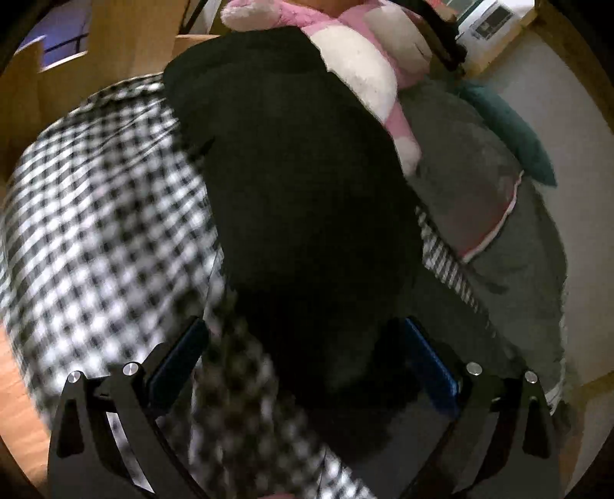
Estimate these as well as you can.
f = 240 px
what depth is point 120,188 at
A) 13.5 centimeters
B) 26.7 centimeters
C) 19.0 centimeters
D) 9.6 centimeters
A
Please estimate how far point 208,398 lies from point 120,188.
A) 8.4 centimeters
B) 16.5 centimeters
B
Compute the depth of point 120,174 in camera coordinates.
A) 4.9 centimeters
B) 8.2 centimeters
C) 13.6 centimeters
C
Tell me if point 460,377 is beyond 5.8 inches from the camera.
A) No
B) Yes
A
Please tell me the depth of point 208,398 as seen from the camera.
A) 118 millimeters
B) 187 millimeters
A
